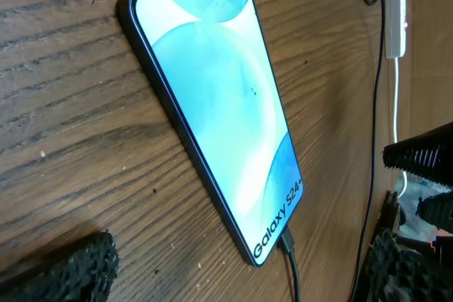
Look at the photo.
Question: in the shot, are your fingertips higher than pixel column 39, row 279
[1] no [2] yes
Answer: [2]

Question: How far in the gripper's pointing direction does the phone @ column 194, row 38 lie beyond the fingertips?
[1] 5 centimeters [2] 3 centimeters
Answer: [1]

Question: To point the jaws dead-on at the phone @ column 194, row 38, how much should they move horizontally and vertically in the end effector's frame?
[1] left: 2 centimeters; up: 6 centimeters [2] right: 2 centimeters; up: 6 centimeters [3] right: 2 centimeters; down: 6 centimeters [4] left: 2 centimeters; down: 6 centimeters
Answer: [1]

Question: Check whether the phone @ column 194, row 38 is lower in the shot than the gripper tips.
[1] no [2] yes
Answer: [1]

